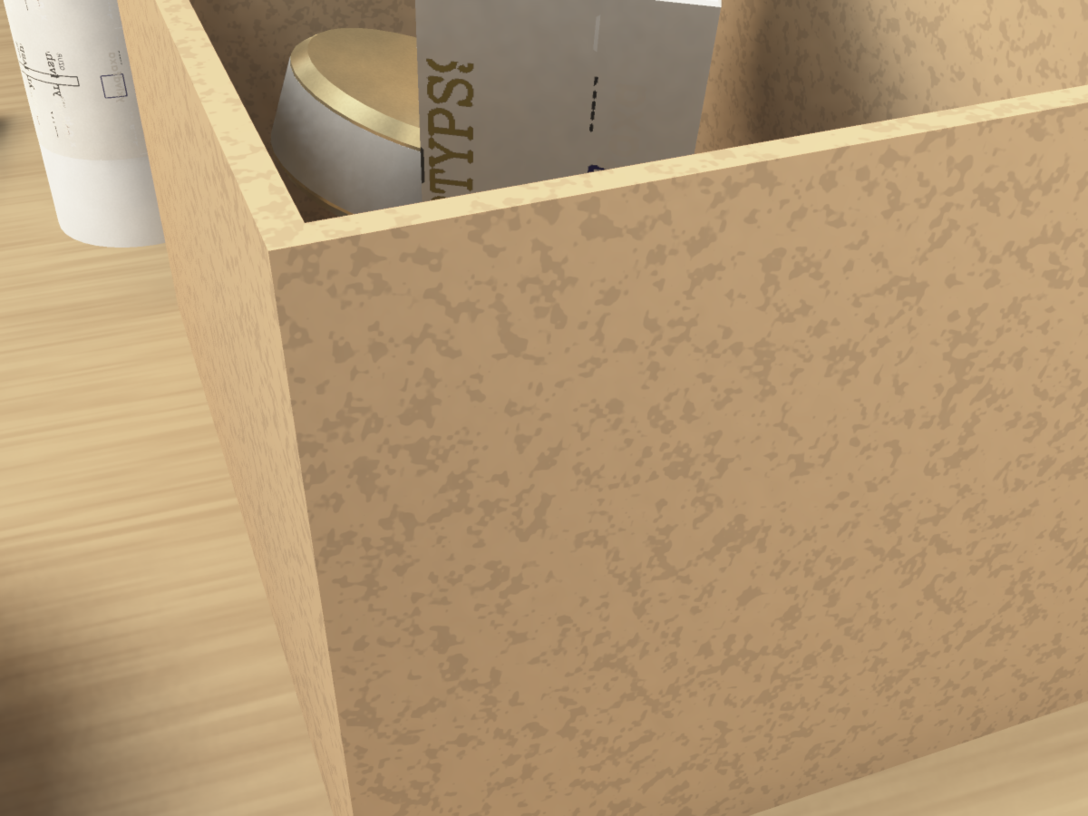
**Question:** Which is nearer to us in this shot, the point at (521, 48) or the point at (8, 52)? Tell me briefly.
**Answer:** The point at (521, 48).

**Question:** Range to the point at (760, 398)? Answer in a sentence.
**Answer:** The camera is 244 millimeters from the point at (760, 398).

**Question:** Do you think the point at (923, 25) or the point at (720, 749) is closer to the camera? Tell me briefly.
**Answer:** The point at (720, 749), I think.

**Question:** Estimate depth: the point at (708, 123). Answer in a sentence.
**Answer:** It's roughly 481 millimeters from the lens.

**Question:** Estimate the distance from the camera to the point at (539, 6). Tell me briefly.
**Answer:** Around 293 millimeters.

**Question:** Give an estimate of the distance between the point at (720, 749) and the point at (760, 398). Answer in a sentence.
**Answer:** My estimate is 95 millimeters.

